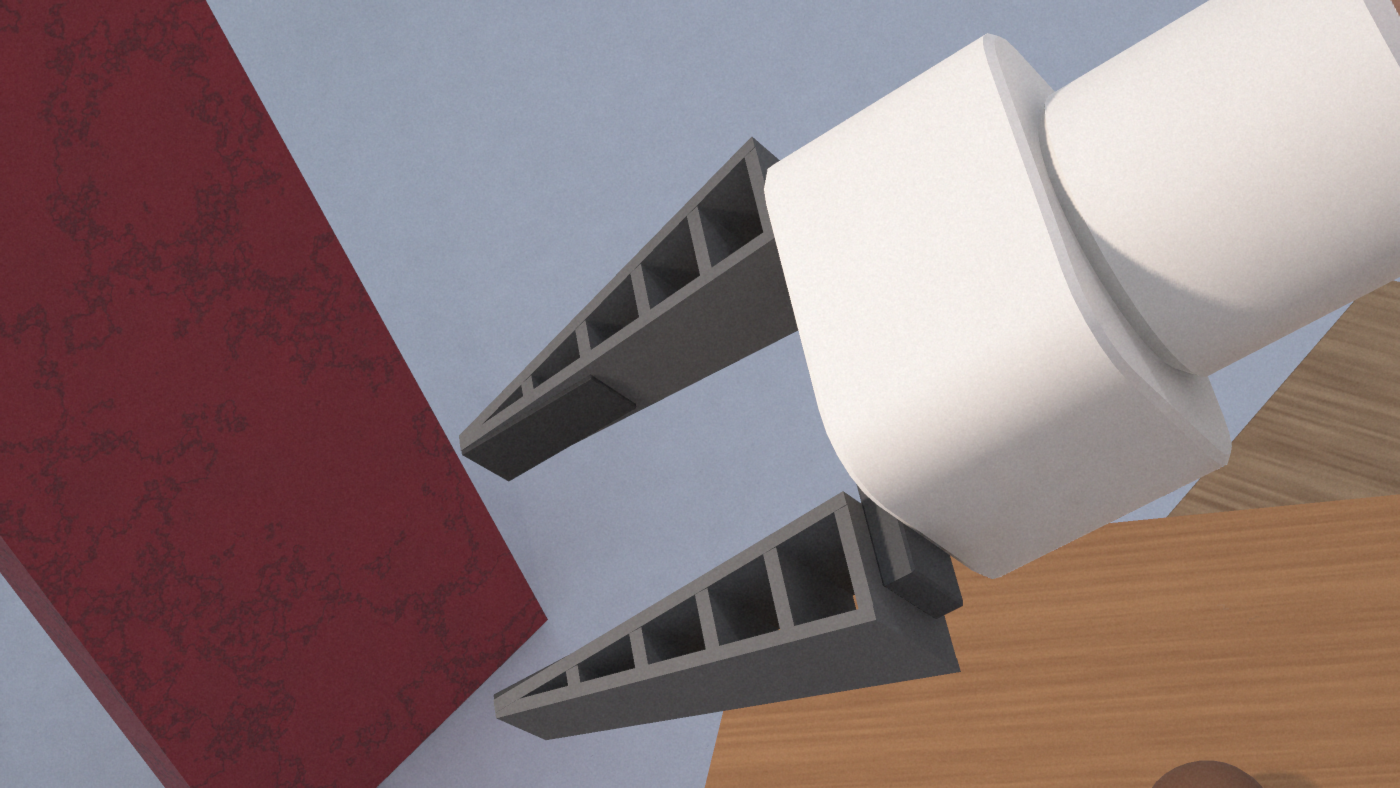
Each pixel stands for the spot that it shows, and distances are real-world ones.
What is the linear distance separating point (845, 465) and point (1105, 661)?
1.344 feet

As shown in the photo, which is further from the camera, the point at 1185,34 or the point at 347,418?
the point at 347,418

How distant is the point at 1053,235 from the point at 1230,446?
5.4cm

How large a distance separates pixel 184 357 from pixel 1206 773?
53.51 inches

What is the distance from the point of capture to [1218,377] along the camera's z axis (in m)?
2.15

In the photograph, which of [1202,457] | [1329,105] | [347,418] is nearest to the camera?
[1329,105]

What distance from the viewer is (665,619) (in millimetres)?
352

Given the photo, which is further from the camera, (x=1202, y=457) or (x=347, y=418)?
(x=347, y=418)

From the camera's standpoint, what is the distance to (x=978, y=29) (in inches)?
110.80

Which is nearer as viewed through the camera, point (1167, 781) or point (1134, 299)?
point (1134, 299)

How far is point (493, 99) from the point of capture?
3.13 meters

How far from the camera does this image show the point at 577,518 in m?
2.32

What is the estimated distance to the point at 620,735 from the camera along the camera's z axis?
6.718ft

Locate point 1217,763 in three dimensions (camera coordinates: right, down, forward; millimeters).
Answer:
(151, 108, 617)

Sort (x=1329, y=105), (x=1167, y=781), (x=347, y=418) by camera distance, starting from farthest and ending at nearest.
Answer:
1. (x=347, y=418)
2. (x=1167, y=781)
3. (x=1329, y=105)

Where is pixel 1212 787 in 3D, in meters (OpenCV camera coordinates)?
(0.147, 0.113, 0.606)

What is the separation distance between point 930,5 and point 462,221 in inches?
27.88

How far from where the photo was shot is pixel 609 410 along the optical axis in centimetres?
39.6

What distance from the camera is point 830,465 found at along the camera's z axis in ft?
7.37

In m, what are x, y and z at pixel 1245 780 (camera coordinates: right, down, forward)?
(0.158, 0.112, 0.611)

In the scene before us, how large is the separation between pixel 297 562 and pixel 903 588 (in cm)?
168.9

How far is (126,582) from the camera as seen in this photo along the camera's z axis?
1844 millimetres

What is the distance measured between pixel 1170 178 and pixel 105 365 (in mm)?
1573
